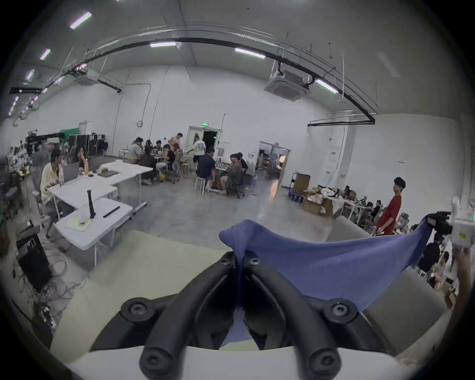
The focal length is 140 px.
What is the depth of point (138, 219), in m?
1.903
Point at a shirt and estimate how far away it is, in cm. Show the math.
Position in the image: (206, 164)
Opposite edges: (204, 178), (208, 155)
Size in pixels = √((208 − 204)² + (178 − 155)²) = 23 px
Physical size ≈ 61.1 cm
Distance from the camera = focal length × physical size ÷ size in pixels = 140 × 61.1 ÷ 23 = 371.9 cm
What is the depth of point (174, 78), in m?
4.982
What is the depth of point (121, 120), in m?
5.138
